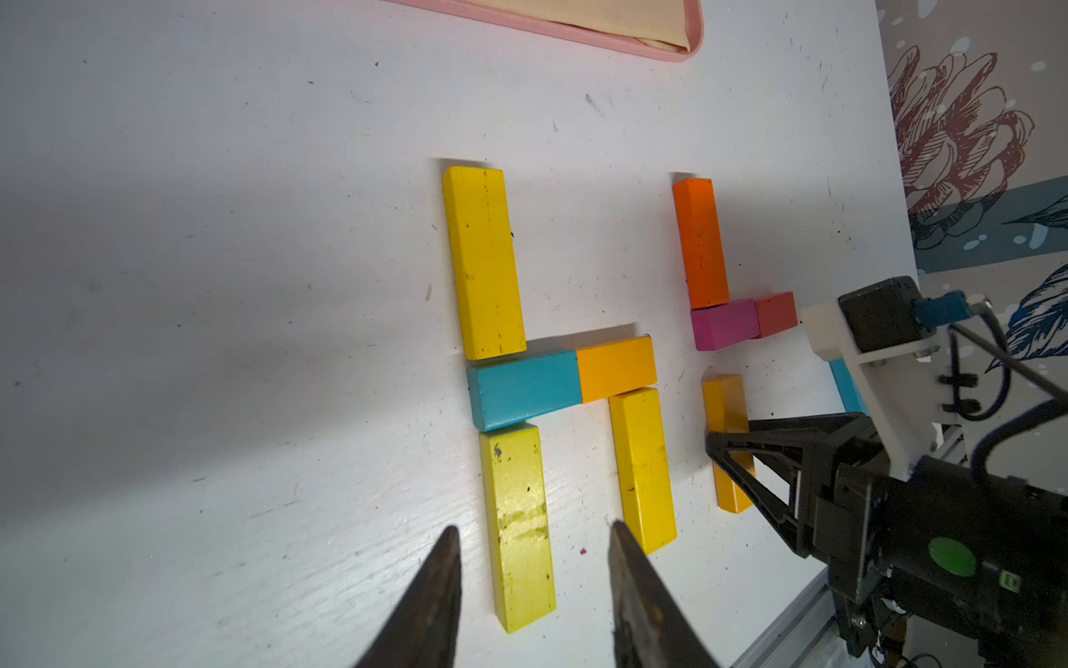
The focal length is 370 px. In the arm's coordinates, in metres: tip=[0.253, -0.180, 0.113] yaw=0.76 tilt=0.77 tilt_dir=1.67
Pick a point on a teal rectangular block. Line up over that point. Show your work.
Teal rectangular block: pixel (517, 391)
Where the gripper would land: (427, 460)
Error right in the picture ~ 0.040 m
Error up in the picture ~ 0.031 m
Picture right, in the arm's axes = (cos(yaw), sin(yaw)) = (cos(0.76), sin(0.76)) = (0.725, 0.689)
Picture up, in the arm's axes = (-sin(yaw), cos(yaw)) = (-0.689, 0.725)
Move = error right * picture right + error up * picture up = 0.040 * (0.725, 0.689) + 0.031 * (-0.689, 0.725) = (0.008, 0.050) m
Goal = tip + move = (0.253, -0.180) + (0.008, 0.050) = (0.261, -0.130) m
Distance to move = sqrt(0.008**2 + 0.050**2) = 0.051 m
Already lined up (within 0.02 m)? 0.051 >= 0.02, so no
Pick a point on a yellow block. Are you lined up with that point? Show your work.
Yellow block: pixel (476, 205)
Where the gripper would land: (427, 460)
Error right in the picture ~ 0.017 m
Error up in the picture ~ 0.118 m
Picture right, in the arm's axes = (cos(yaw), sin(yaw)) = (cos(0.76), sin(0.76)) = (0.725, 0.689)
Picture up, in the arm's axes = (-sin(yaw), cos(yaw)) = (-0.689, 0.725)
Move = error right * picture right + error up * picture up = 0.017 * (0.725, 0.689) + 0.118 * (-0.689, 0.725) = (-0.069, 0.097) m
Goal = tip + move = (0.253, -0.180) + (-0.069, 0.097) = (0.184, -0.083) m
Distance to move = sqrt((-0.069)**2 + 0.097**2) = 0.119 m
Lined up (within 0.02 m)? 0.119 >= 0.02, so no
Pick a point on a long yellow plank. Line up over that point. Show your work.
Long yellow plank: pixel (636, 407)
Where the gripper would land: (427, 460)
Error right in the picture ~ 0.122 m
Error up in the picture ~ 0.019 m
Picture right, in the arm's axes = (cos(yaw), sin(yaw)) = (cos(0.76), sin(0.76)) = (0.725, 0.689)
Picture up, in the arm's axes = (-sin(yaw), cos(yaw)) = (-0.689, 0.725)
Move = error right * picture right + error up * picture up = 0.122 * (0.725, 0.689) + 0.019 * (-0.689, 0.725) = (0.075, 0.098) m
Goal = tip + move = (0.253, -0.180) + (0.075, 0.098) = (0.328, -0.082) m
Distance to move = sqrt(0.075**2 + 0.098**2) = 0.123 m
Already lined up (within 0.02 m)? 0.123 >= 0.02, so no
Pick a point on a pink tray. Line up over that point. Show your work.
Pink tray: pixel (651, 52)
Where the gripper would land: (427, 460)
Error right in the picture ~ 0.148 m
Error up in the picture ~ 0.253 m
Picture right, in the arm's axes = (cos(yaw), sin(yaw)) = (cos(0.76), sin(0.76)) = (0.725, 0.689)
Picture up, in the arm's axes = (-sin(yaw), cos(yaw)) = (-0.689, 0.725)
Move = error right * picture right + error up * picture up = 0.148 * (0.725, 0.689) + 0.253 * (-0.689, 0.725) = (-0.067, 0.285) m
Goal = tip + move = (0.253, -0.180) + (-0.067, 0.285) = (0.186, 0.105) m
Distance to move = sqrt((-0.067)**2 + 0.285**2) = 0.293 m
Already lined up (within 0.02 m)? 0.293 >= 0.02, so no
